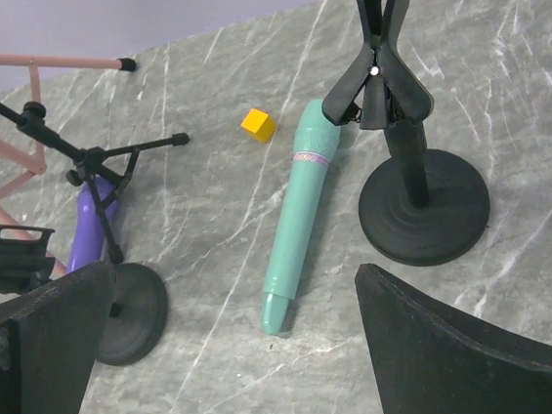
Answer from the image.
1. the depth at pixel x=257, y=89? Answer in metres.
0.528 metres
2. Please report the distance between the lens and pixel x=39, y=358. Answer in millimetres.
94 millimetres
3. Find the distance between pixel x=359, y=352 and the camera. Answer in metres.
0.367 metres
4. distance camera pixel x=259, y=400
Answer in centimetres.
38.3 centimetres
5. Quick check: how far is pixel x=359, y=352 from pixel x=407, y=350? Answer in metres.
0.284 metres
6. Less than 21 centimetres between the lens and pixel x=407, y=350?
yes
